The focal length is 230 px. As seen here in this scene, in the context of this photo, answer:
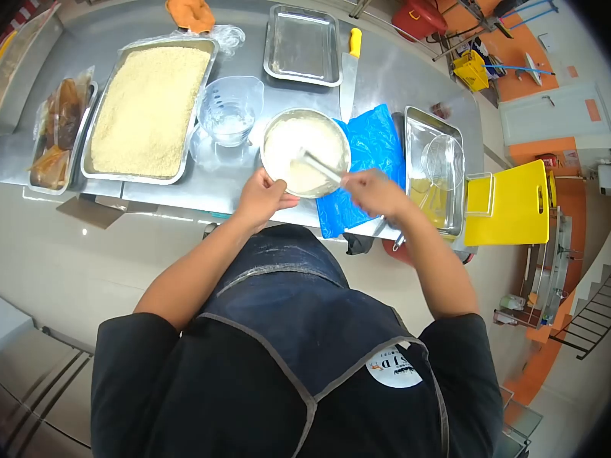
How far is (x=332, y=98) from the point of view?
0.555 metres

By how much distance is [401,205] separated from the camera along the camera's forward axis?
34.2 centimetres

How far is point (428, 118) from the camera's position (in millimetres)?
695

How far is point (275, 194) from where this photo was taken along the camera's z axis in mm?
415

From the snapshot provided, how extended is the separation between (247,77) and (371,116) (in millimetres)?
354

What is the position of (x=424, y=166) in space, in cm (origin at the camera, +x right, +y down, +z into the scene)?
(37.8, -19.8, 65.7)

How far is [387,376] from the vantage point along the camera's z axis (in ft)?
0.627

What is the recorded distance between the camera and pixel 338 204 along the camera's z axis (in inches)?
22.02

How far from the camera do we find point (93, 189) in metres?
0.408

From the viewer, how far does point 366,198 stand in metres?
0.377

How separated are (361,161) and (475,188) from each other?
1.638 ft

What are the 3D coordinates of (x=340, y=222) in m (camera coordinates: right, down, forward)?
(0.086, -0.015, 0.564)

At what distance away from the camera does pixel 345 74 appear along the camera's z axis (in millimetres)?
554

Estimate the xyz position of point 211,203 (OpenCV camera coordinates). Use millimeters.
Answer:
(-220, -59, 515)
